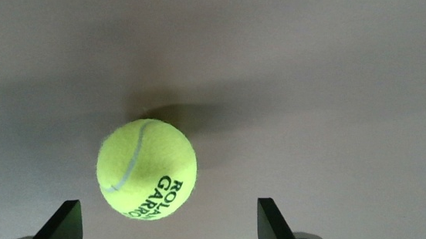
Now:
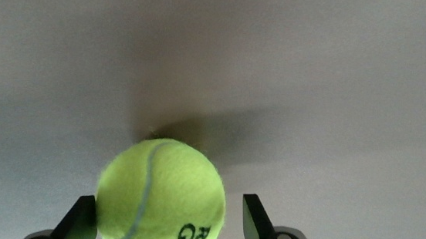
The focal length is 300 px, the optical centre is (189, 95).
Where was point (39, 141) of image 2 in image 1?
[54, 122]
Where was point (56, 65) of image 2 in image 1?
[73, 61]
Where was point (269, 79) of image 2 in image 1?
[231, 73]
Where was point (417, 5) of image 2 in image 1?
[330, 21]
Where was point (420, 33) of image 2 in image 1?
[335, 41]
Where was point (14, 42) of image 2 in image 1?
[42, 43]
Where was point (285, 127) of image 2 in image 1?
[245, 112]
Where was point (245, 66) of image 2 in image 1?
[213, 63]
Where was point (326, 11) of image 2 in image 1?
[268, 24]
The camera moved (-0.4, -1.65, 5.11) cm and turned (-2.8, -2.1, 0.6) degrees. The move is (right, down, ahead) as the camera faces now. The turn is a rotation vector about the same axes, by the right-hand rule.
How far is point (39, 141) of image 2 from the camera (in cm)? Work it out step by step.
Same point in image 1: (54, 122)
Lens distortion: small
Corrected for the turn = (54, 122) rotated by (2.8, 2.1, -0.6) degrees = (68, 108)
Parallax in y = 108 - 141 = -33 px
Pixels from centre = 108 - 95 = 13 px
Depth = (focal length * move down - pixels from centre * move ahead) / parallax = (300 * (-1.65) - 13 * 5.11) / (-33) = (-495 - 66.43) / (-33) = -561.43 / (-33) = 17.0 cm
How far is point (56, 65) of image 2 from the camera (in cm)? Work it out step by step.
Same point in image 1: (73, 61)
Lens distortion: small
Corrected for the turn = (73, 61) rotated by (2.8, 2.1, -0.6) degrees = (84, 48)
Parallax in x = 84 - 56 = 28 px
Pixels from centre = 84 - 189 = -105 px
Depth = (focal length * move right - pixels from centre * move ahead) / parallax = (300 * (-0.4) - (-105) * 5.11) / 28 = (-120 - (-536.55)) / 28 = 416.55 / 28 = 14.9 cm
